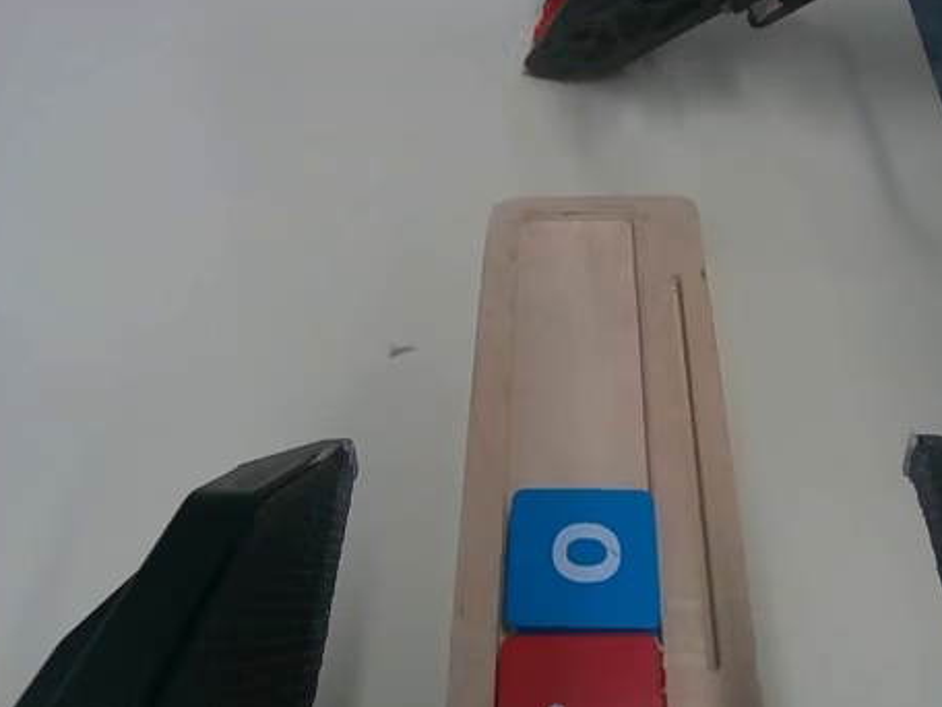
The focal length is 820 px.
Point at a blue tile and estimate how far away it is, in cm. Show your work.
Pixel: (583, 548)
Opposite edges: (507, 560), (657, 560)
Span in the image = 657 − 507 = 150 px
Real span ≈ 3.1 cm
Distance = focal length × real span / span in the image = 820 × 3.1 / 150 = 16.9 cm
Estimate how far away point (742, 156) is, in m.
0.26
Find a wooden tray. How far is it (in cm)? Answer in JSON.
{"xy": [598, 393], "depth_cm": 19.9}
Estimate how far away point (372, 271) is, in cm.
22.8
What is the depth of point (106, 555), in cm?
17.8
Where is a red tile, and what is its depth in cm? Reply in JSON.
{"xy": [579, 699], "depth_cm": 15.0}
